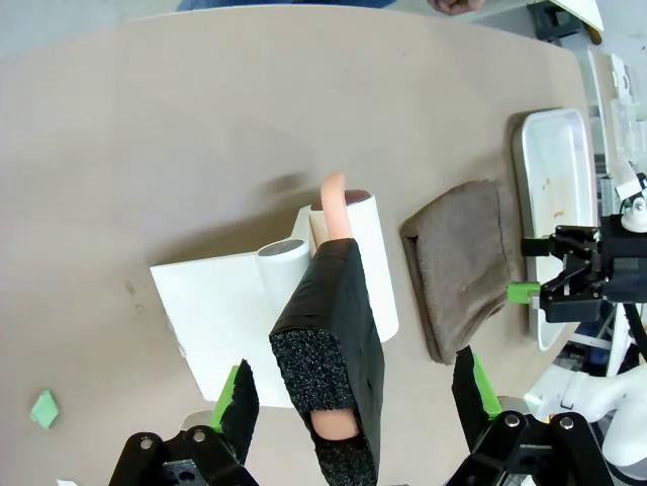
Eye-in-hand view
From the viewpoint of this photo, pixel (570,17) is 210.2 cm away.
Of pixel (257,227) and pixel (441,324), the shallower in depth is pixel (257,227).
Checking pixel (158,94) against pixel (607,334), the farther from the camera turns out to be pixel (607,334).
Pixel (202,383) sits 23.5 cm from the camera.
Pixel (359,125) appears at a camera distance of 29.2 cm.
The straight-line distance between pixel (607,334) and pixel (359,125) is 216.1 cm.
